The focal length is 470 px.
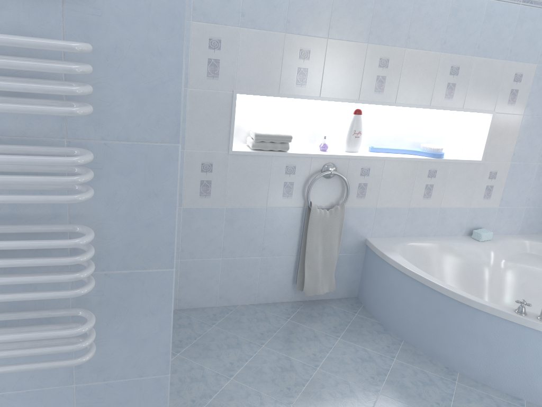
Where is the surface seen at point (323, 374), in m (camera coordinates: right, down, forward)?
(0.27, 0.89, 2.45)

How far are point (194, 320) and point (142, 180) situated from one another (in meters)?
1.83

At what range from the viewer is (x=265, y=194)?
9.26 feet

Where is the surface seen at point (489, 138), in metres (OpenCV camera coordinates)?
(1.48, -0.44, 3.18)

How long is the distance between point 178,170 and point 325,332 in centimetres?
196

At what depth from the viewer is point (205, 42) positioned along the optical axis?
2.43 m

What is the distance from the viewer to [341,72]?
2712 mm

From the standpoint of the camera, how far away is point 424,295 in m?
2.68

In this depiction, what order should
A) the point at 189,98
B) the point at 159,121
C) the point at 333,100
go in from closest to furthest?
the point at 159,121 < the point at 189,98 < the point at 333,100

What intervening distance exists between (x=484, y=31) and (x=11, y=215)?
9.39 ft

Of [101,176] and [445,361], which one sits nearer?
[101,176]

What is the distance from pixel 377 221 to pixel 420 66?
101 centimetres

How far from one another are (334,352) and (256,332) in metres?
0.46

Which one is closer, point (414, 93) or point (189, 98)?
point (189, 98)

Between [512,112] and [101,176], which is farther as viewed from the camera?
[512,112]

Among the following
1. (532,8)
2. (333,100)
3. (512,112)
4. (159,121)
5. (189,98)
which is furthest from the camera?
(512,112)

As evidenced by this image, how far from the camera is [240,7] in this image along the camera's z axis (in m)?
2.43

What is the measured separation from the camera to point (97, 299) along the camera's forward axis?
1197 mm

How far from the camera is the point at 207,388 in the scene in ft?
7.42

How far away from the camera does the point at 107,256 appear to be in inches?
46.0

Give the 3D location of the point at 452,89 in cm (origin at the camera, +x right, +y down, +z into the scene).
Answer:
(115, -72, 297)

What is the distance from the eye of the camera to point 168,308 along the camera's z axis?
4.15 ft

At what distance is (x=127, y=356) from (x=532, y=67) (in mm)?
3086
